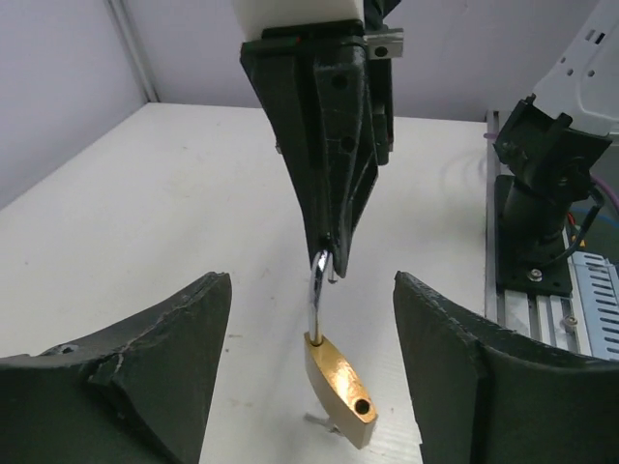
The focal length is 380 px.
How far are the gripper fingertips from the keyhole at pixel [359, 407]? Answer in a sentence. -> From the end effector fingertips to the keyhole at pixel [359, 407] it is 10.8 centimetres.
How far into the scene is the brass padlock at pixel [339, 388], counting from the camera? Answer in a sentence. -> The range from the camera to the brass padlock at pixel [339, 388] is 21.6 centimetres.
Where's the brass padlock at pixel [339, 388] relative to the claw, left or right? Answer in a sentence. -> Compared with the jaws, the brass padlock at pixel [339, 388] is off to the right.
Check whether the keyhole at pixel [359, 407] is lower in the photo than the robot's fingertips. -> Yes.
